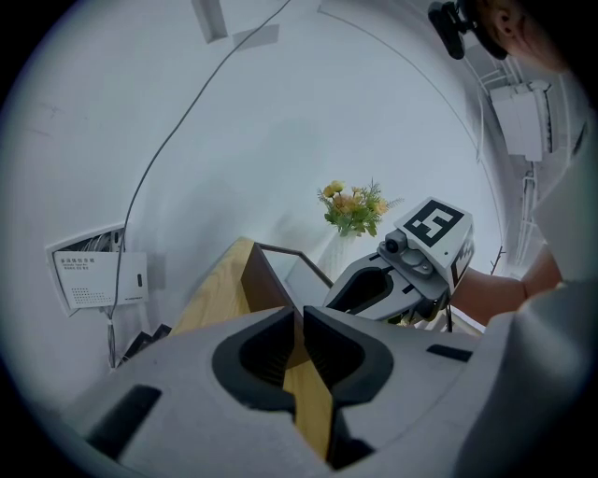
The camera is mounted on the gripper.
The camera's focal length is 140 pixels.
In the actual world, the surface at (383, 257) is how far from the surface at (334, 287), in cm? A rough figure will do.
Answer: 8 cm
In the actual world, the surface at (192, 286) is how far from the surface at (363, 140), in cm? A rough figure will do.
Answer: 95 cm
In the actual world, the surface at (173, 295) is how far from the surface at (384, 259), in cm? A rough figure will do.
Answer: 82 cm
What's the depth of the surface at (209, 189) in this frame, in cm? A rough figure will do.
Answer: 44 cm
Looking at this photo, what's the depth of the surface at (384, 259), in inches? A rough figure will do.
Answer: 7 in
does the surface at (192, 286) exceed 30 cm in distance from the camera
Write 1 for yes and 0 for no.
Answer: 1
